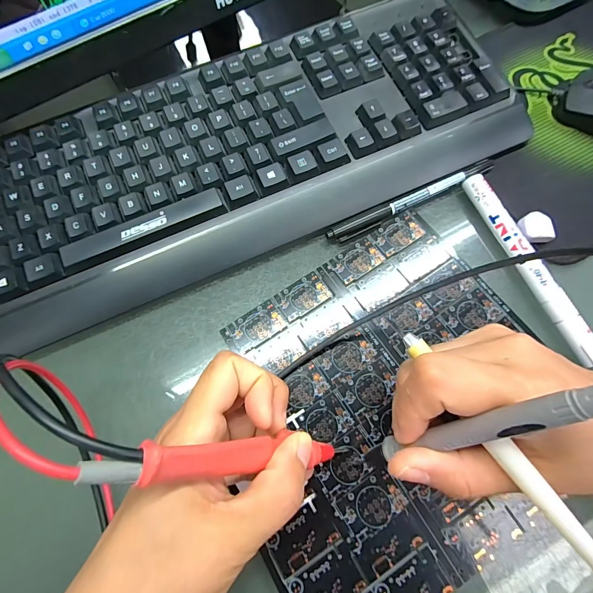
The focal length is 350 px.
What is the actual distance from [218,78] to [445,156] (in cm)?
18.5

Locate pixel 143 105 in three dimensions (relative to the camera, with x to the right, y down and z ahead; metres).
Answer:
(-0.116, -0.144, 0.247)

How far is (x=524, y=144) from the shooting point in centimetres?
28.8

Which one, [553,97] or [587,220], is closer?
[587,220]

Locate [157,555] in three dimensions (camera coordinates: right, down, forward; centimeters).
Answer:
(-5.2, 9.5, 13.6)

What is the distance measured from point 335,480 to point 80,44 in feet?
1.048

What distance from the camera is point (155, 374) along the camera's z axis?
0.235m

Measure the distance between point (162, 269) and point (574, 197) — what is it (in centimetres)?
30.9

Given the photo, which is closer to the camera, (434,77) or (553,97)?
(434,77)

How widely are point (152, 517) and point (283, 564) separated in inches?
3.80

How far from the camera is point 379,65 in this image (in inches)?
10.47

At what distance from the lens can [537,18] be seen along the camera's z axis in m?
0.324

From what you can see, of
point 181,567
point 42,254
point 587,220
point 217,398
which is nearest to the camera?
point 181,567

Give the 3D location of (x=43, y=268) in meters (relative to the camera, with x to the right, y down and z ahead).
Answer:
(-0.168, -0.019, 0.222)

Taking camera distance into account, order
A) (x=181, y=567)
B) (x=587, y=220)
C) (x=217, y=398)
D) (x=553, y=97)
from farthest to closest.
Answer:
1. (x=553, y=97)
2. (x=587, y=220)
3. (x=217, y=398)
4. (x=181, y=567)

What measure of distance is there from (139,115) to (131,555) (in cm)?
26.3

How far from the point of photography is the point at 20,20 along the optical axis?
18.9 centimetres

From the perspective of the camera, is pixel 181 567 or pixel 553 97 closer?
pixel 181 567

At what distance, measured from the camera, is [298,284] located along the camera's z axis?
0.814ft

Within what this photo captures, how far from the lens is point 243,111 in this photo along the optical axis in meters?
0.249

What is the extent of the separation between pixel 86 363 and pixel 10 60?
0.199 meters

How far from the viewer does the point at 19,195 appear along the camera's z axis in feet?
0.756

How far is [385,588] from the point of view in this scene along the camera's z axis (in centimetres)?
20.0
